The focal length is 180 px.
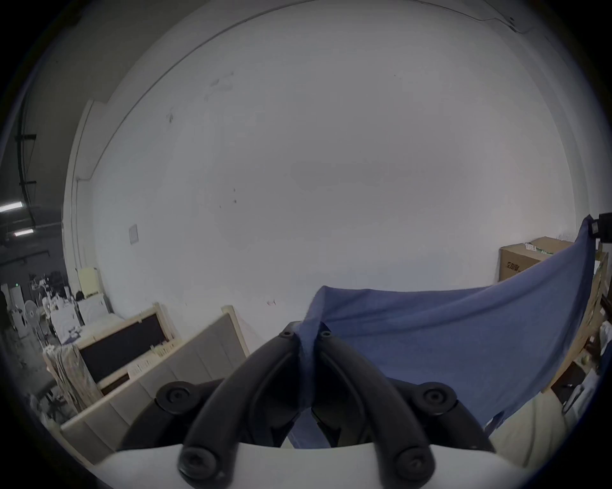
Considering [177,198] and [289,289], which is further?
[177,198]

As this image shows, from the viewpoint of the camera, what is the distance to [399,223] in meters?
0.709

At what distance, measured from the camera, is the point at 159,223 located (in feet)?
3.481

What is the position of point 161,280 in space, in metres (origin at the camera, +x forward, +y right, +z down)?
(1.139, -1.165, 0.282)

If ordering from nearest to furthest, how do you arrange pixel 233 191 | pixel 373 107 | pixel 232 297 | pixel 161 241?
pixel 373 107 < pixel 233 191 < pixel 232 297 < pixel 161 241

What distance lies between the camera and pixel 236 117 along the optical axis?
81.3cm

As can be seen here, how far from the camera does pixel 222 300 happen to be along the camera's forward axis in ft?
3.239

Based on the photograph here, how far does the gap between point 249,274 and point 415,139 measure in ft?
3.455

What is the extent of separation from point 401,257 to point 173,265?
1405mm

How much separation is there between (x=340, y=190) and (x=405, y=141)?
1.269 ft

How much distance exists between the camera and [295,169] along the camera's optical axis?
2.566 ft

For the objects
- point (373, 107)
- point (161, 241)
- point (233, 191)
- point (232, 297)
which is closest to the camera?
point (373, 107)

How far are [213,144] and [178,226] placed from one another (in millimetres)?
577

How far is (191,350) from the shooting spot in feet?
1.986

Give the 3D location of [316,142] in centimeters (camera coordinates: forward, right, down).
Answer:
(74.2, 4.4, -46.8)

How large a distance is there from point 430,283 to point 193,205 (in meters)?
1.358

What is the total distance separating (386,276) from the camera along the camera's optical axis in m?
0.752

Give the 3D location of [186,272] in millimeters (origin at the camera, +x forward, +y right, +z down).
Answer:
(1039, -805, 180)

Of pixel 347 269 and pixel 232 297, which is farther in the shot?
pixel 232 297

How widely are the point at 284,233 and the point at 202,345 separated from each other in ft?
2.194

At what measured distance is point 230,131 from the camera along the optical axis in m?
0.832

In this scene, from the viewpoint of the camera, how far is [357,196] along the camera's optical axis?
28.99 inches
